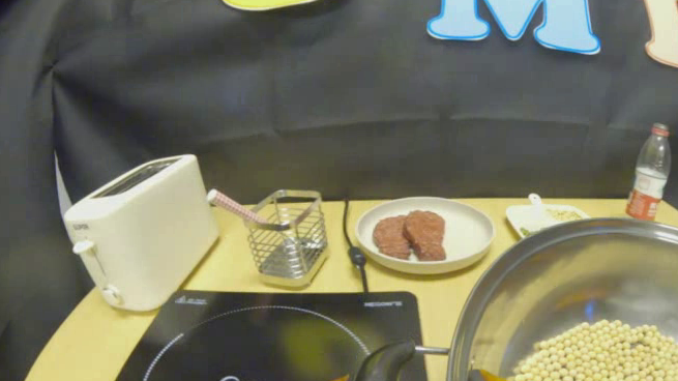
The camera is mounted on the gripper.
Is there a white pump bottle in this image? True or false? False
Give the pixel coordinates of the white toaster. <141, 231>
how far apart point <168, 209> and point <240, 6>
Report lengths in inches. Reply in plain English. The 3D distance between point <168, 209> and point <240, 6> comes to 17.9 inches.
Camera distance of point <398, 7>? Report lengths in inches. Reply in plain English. Point <398, 7> appears at a camera distance of 20.8 inches.
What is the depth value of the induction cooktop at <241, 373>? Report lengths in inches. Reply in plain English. The induction cooktop at <241, 373> lies at roughly 9.2 inches from the camera.
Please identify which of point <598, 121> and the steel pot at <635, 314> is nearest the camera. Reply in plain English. Measured from the camera, the closer of point <598, 121> and the steel pot at <635, 314> is the steel pot at <635, 314>.
